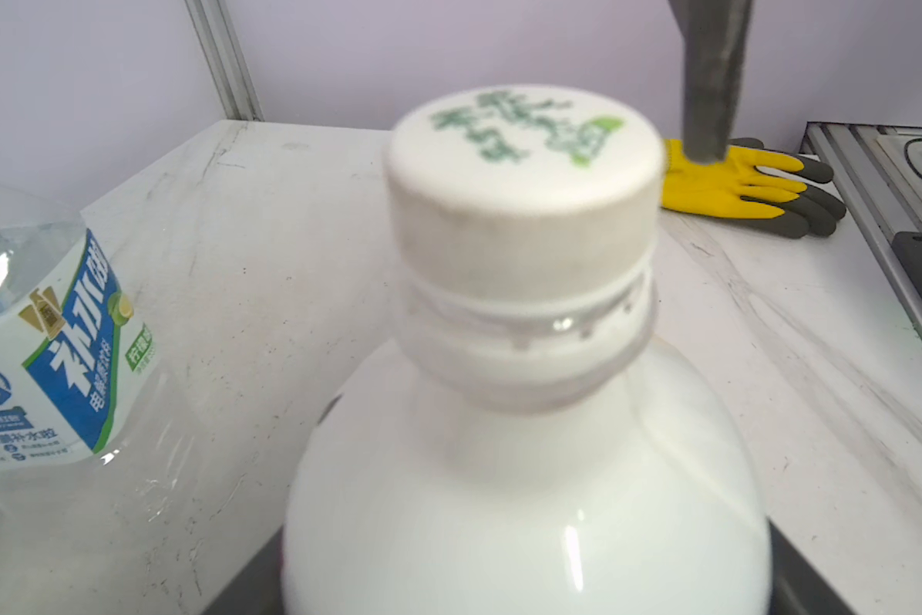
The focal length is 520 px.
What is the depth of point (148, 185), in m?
0.529
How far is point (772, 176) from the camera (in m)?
0.465
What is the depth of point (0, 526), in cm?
26.1
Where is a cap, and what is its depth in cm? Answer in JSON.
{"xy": [524, 171], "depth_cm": 4.9}
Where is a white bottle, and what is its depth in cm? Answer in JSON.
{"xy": [524, 544], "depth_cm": 6.0}
